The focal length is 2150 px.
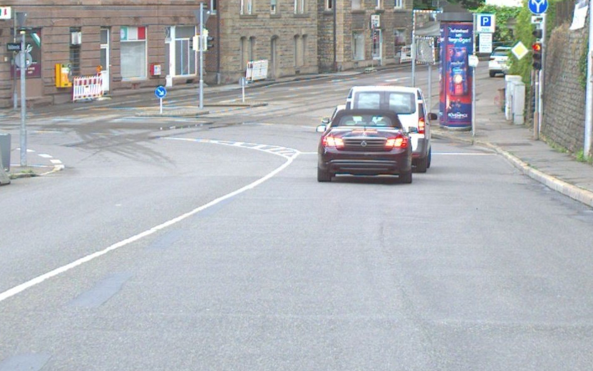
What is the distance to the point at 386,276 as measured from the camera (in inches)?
720

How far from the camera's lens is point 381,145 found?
3973 cm

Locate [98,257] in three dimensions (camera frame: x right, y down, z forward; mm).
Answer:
(-1830, 660, 19859)

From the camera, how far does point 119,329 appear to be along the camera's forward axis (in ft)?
46.3

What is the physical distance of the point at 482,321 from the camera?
593 inches

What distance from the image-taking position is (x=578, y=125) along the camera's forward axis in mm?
58966

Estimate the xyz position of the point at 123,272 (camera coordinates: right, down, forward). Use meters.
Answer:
(-1.47, 0.73, 18.19)

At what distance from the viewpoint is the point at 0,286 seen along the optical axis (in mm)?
16985

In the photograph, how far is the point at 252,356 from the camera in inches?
495

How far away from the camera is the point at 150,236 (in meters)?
22.7

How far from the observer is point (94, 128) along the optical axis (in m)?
68.9
